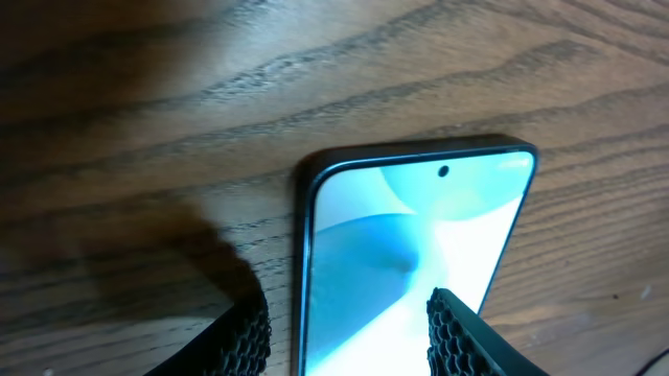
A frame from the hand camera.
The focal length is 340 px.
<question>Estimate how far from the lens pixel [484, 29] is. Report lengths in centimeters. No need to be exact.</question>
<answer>Around 8 cm.</answer>
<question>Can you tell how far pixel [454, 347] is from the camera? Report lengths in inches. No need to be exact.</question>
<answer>About 4 in from the camera.</answer>
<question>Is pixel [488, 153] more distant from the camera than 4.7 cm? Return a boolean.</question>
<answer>True</answer>
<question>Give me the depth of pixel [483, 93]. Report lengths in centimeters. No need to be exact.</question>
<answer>9 cm or so.</answer>
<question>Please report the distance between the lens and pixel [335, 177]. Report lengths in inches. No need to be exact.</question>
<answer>The depth is 3 in.</answer>
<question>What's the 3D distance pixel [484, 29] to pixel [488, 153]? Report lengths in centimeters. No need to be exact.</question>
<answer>About 3 cm.</answer>
